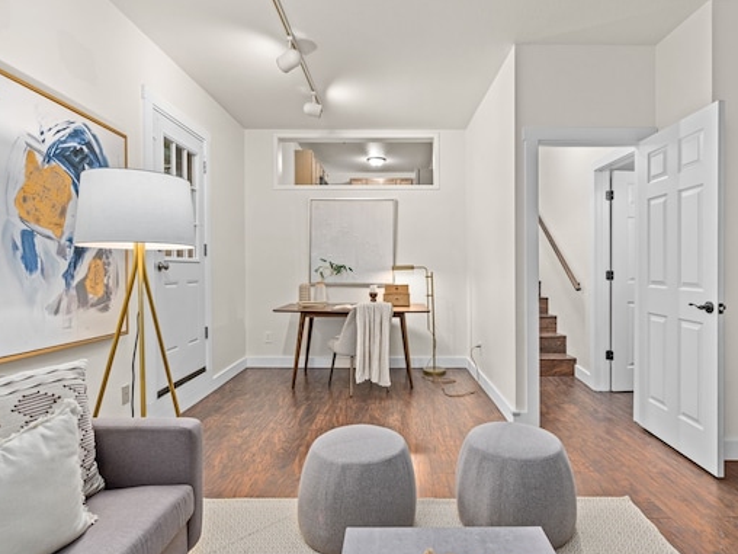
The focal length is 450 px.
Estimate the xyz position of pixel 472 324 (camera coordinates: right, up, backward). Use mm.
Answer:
(1100, -503, -4681)

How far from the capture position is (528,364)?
3.04 meters

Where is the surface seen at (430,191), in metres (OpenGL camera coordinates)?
(0.70, 0.96, -4.97)

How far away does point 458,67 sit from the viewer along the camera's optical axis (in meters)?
3.37

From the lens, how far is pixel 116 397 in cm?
264

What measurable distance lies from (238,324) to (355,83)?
2.71 m

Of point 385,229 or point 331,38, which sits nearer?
point 331,38

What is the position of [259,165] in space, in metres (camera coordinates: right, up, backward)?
(-1.21, 1.24, -5.06)

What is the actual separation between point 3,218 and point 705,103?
356 cm

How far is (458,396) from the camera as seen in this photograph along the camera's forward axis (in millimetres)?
3855

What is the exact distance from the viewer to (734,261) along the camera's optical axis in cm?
246

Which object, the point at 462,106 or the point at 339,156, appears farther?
the point at 339,156

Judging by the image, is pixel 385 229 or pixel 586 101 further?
pixel 385 229

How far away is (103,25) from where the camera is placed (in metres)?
2.57

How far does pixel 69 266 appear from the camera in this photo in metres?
2.24

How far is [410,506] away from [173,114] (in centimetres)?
306

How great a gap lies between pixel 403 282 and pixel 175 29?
10.3 ft

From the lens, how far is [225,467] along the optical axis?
257 cm

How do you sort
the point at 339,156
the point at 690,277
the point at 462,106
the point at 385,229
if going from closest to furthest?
1. the point at 690,277
2. the point at 462,106
3. the point at 385,229
4. the point at 339,156

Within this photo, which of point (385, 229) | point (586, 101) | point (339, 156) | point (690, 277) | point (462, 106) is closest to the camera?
point (690, 277)

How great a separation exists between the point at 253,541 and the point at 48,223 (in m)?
1.65

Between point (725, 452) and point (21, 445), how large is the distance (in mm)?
3235

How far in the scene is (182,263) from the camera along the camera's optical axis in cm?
360
